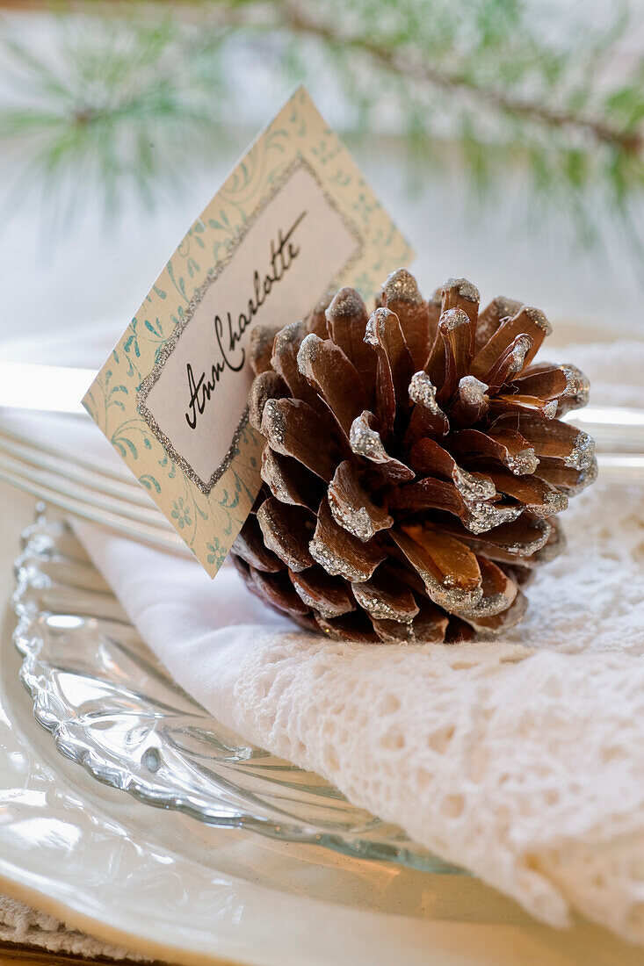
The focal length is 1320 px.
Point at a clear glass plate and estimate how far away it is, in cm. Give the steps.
Location: (163, 720)
Edges: (12, 600), (461, 870)
Span in the image = √((461 - 12)² + (870 - 600)²) = 524 px
Physical span ≈ 10.0 cm
Distance = focal length × physical span / span in the image = 1320 × 10.0 / 524 = 25.2 cm
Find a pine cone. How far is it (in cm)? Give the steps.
Location: (409, 463)
Edges: (336, 637), (476, 289)
Span in the image = √((476 - 336)² + (637 - 289)²) = 375 px
Physical span ≈ 6.9 cm
Distance = focal length × physical span / span in the image = 1320 × 6.9 / 375 = 24.3 cm
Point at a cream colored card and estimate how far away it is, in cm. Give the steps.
Location: (219, 308)
Edges: (153, 498), (327, 126)
Span in the image = √((327 - 153)² + (498 - 126)²) = 411 px
Physical span ≈ 8.1 cm
Distance = focal length × physical span / span in the image = 1320 × 8.1 / 411 = 26.0 cm
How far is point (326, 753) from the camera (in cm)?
22.8
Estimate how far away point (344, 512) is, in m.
0.229
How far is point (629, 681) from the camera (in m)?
0.223
